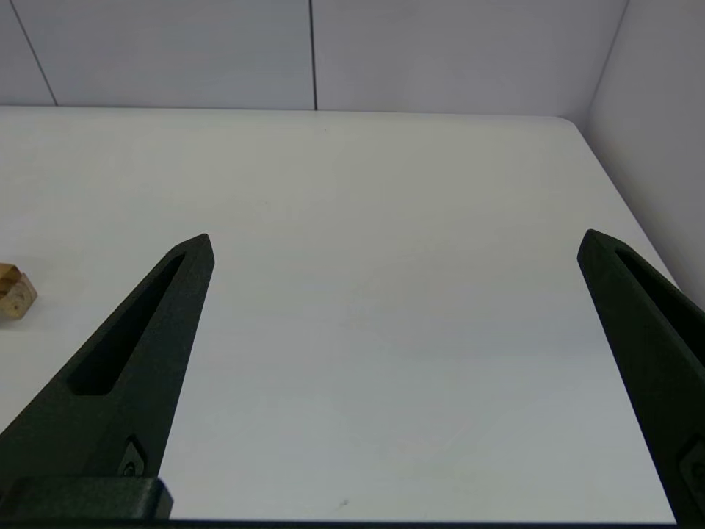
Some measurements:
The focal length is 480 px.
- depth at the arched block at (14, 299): 16.4 inches
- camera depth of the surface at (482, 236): 20.7 inches
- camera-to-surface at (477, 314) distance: 17.2 inches
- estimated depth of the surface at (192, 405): 14.3 inches
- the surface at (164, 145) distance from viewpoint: 26.9 inches
